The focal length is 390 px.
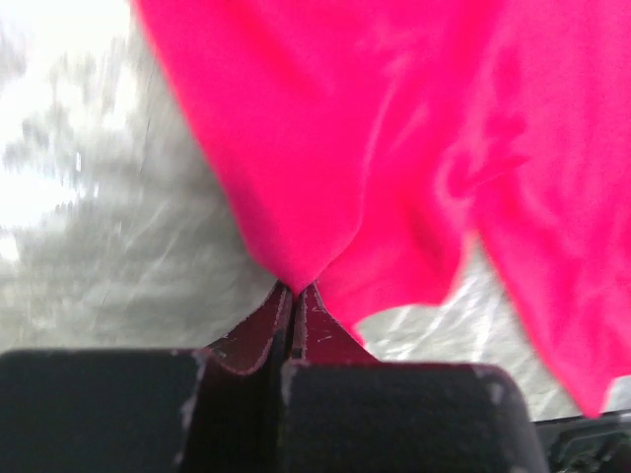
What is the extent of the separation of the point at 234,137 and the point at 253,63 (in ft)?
0.09

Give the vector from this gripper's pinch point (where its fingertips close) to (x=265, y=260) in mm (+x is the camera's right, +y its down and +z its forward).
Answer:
(-15, -8, 19)

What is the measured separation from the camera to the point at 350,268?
0.19 m

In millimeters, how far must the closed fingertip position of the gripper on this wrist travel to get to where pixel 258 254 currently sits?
28

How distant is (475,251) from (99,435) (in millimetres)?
234

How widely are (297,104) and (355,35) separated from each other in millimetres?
39

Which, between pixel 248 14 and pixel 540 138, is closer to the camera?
pixel 248 14

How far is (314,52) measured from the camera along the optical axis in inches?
6.04

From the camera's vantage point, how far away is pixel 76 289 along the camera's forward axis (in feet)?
0.47

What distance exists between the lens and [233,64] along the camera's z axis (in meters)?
0.14

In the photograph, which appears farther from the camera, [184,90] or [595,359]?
[595,359]

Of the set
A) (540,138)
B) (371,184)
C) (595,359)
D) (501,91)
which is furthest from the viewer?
(595,359)

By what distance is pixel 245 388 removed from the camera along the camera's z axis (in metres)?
0.04

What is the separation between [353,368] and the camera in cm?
3.3

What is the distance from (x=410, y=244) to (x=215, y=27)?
0.13 meters

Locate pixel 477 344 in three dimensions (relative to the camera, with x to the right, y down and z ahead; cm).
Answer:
(11.2, 7.2, 26.3)

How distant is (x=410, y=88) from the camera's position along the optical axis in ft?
0.59

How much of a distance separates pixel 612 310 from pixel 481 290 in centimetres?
16.0

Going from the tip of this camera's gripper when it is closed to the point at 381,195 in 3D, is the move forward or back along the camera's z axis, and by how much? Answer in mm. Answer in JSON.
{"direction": "forward", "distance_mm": 39}

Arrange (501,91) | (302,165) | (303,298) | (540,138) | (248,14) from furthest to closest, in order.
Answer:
1. (540,138)
2. (501,91)
3. (302,165)
4. (248,14)
5. (303,298)

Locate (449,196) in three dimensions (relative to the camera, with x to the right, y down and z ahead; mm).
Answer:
(69, -22, 197)

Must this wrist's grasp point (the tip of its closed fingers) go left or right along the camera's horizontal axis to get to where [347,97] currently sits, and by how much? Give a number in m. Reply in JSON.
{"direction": "right", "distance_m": 0.020}

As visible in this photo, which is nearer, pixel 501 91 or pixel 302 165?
pixel 302 165

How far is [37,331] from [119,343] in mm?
29

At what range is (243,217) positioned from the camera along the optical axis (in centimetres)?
16.0

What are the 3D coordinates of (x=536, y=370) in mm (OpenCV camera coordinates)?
(180, 106, 308)

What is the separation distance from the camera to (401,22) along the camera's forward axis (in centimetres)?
16.9
